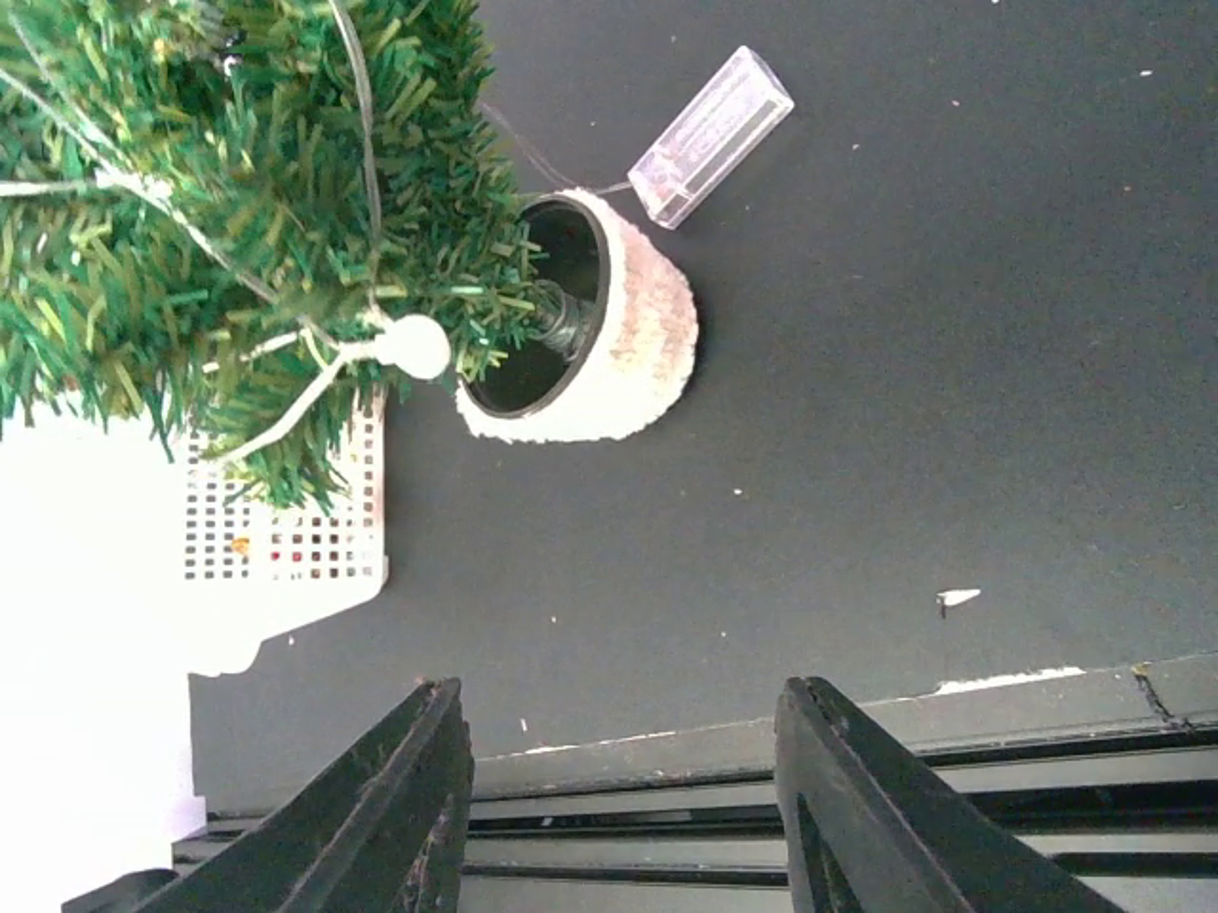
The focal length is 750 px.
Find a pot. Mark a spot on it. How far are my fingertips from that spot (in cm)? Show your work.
Where the fingertips would meet: at (622, 717), depth ≈ 9.6 cm
Pot: at (598, 388), depth ≈ 28.4 cm
Forward = object depth - fingertip depth = 28.4 - 9.6 = 18.8 cm
Right of the fingertips ≈ -0.4 cm
Down from the fingertips ≈ -6.0 cm
Straight-line distance = √(forward² + right² + down²) = √(18.8² + (-0.4)² + (-6.0)²) = 19.7 cm
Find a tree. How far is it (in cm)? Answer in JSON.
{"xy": [248, 181], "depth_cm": 16.7}
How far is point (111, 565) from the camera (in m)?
0.796
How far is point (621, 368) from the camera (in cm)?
28.8
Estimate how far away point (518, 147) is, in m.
0.439
